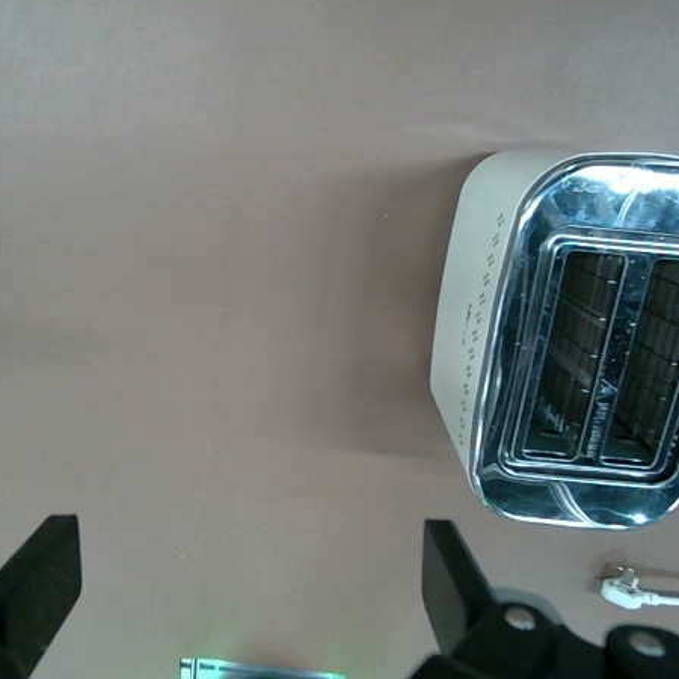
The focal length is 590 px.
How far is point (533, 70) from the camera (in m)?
0.479
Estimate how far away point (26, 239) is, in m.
0.539
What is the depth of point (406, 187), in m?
0.511
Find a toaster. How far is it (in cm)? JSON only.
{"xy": [601, 278], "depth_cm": 36.1}
